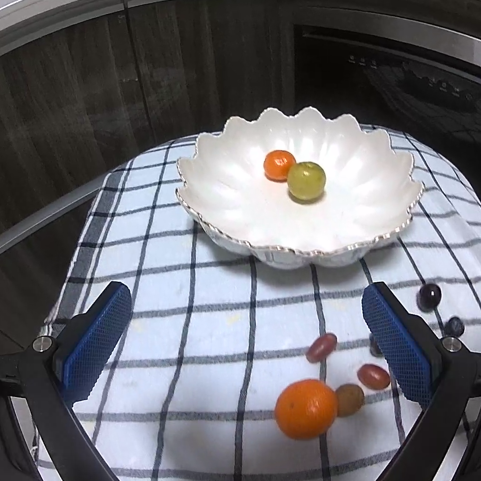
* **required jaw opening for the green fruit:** 4.6 cm
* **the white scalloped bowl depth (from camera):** 34.8 cm
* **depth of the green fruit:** 33.2 cm
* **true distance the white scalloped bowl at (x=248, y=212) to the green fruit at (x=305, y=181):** 7.8 cm
